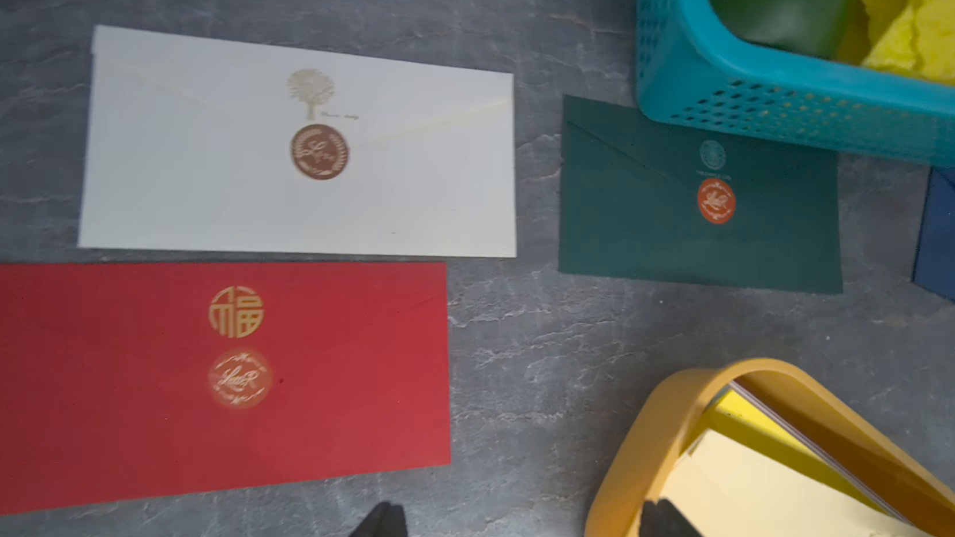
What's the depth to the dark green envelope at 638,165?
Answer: I'd estimate 26.1 cm.
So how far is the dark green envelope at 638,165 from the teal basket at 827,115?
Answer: Straight line: 10.6 cm.
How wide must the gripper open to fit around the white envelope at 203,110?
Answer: Looks like 10.9 cm.
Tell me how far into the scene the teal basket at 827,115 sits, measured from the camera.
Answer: 22.3 cm, roughly.
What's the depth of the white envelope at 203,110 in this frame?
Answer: I'd say 20.8 cm.
